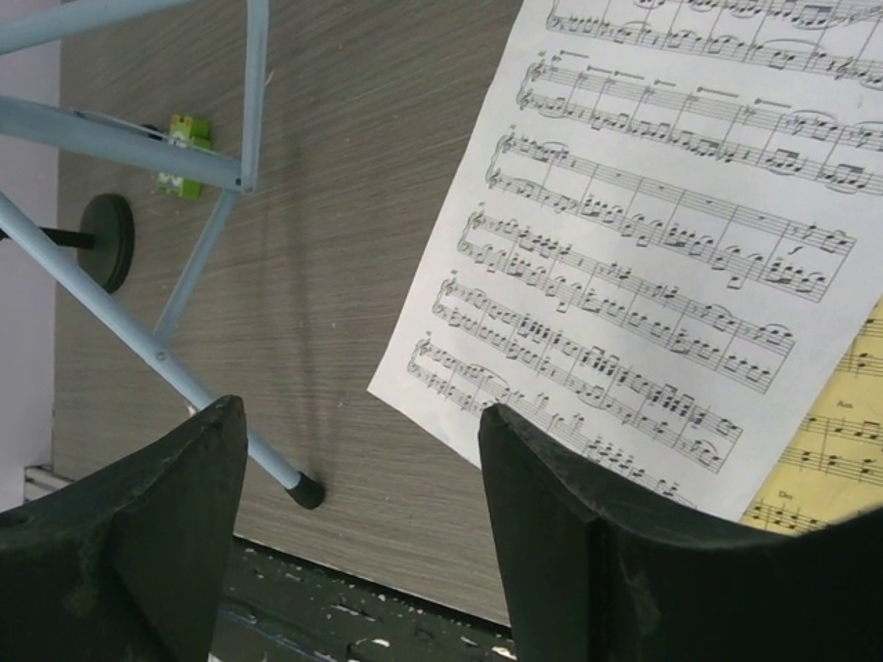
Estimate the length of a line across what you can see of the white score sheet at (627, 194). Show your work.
True size ≈ 20.9 cm
Opposite edges: (472, 132), (880, 295)
Size in pixels = sqrt((880 - 472)^2 + (295 - 132)^2) = 439 px
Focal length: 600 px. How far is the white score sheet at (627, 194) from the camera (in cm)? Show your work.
Depth = focal length * true size / size in pixels = 600 * 20.9 / 439 = 28.6 cm
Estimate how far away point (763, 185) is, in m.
0.252
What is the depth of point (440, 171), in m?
0.365
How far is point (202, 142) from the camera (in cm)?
52.5
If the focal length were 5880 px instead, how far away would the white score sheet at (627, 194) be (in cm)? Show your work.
Depth = focal length * true size / size in pixels = 5880 * 20.9 / 439 = 279.9 cm
